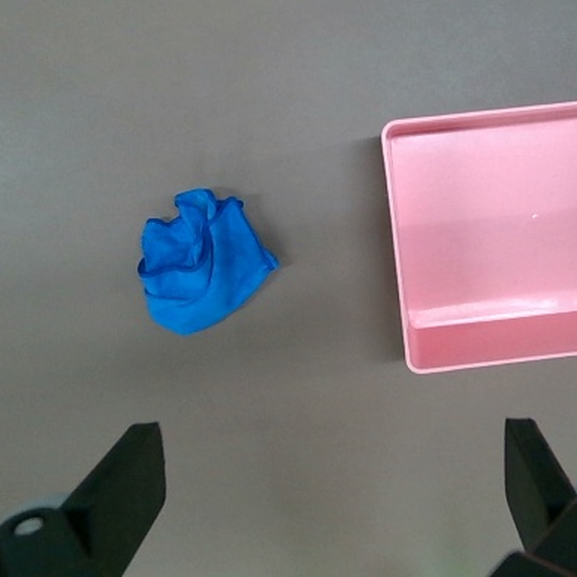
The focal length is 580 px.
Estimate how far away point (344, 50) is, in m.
0.60
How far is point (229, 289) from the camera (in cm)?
62.4
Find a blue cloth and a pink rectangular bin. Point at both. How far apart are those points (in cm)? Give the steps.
Blue cloth: at (205, 263), depth ≈ 61.4 cm
Pink rectangular bin: at (564, 229), depth ≈ 63.2 cm
Gap across the image ≈ 38.8 cm
Depth gap = 63.2 − 61.4 = 1.8 cm
Straight-line distance = √(gap across the image² + depth gap²) = √(38.8² + 1.8²) = 38.8 cm
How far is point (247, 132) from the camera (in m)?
0.62
